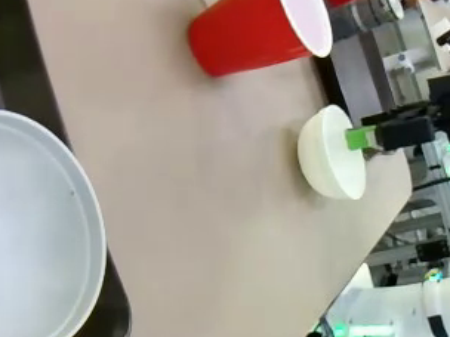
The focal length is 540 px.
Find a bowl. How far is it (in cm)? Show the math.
Pixel: (336, 172)
Opposite edges: (315, 114), (345, 199)
Size in the image = sqrt((345 - 315)^2 + (199 - 114)^2) = 90 px
Actual size ≈ 10.6 cm
Distance from the camera = focal length * actual size / size in the image = 540 * 10.6 / 90 = 63.6 cm
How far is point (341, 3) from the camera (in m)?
0.785
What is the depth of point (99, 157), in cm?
36.6
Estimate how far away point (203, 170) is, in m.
0.479
